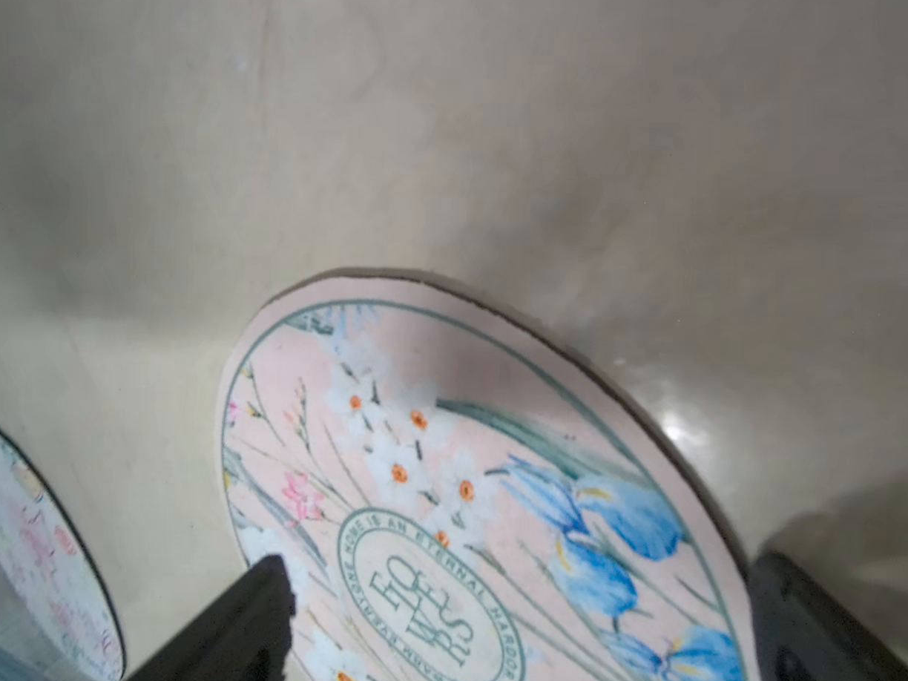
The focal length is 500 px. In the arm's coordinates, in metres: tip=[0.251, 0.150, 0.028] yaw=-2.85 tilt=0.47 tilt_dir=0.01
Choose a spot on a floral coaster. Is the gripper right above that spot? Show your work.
Floral coaster: at (493, 535)
Going straight down, the gripper lands at: (561, 525)
Error right in the image ≈ -0.018 m
Error up in the image ≈ -0.010 m
Image right, in the arm's axes = (cos(yaw), sin(yaw)) = (cos(-2.85), sin(-2.85)) = (-0.958, -0.287)
Image up, in the arm's axes = (-sin(yaw), cos(yaw)) = (0.287, -0.958)
Move = error right × image right + error up × image up = -0.018 × (-0.958, -0.287) + (-0.010) × (0.287, -0.958) = (0.014, 0.015) m
Target = tip + move = (0.251, 0.150) + (0.014, 0.015) = (0.265, 0.165) m
Distance to move = √(0.014² + 0.015²) = 0.021 m
Lined up (within 0.02 m)? 0.021 ≥ 0.02, so no
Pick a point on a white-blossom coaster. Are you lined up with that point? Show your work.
White-blossom coaster: at (33, 541)
Going straight down, the gripper lands at: (561, 525)
Error right in the image ≈ -0.345 m
Error up in the image ≈ -0.151 m
Image right, in the arm's axes = (cos(yaw), sin(yaw)) = (cos(-2.85), sin(-2.85)) = (-0.958, -0.287)
Image up, in the arm's axes = (-sin(yaw), cos(yaw)) = (0.287, -0.958)
Move = error right × image right + error up × image up = -0.345 × (-0.958, -0.287) + (-0.151) × (0.287, -0.958) = (0.287, 0.244) m
Target = tip + move = (0.251, 0.150) + (0.287, 0.244) = (0.538, 0.394) m
Distance to move = √(0.287² + 0.244²) = 0.377 m
Lined up (within 0.02 m)? 0.377 ≥ 0.02, so no
